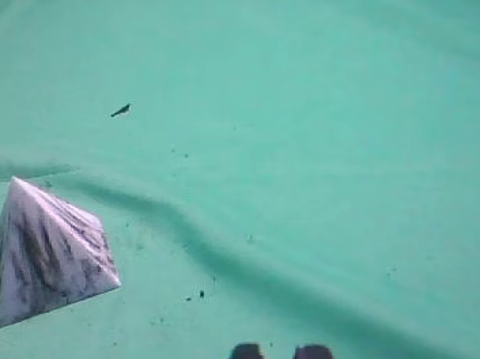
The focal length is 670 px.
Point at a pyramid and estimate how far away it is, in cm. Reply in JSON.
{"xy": [49, 261], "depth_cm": 30.9}
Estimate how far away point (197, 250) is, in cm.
33.6
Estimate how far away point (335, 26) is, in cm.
55.1
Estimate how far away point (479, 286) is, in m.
0.31
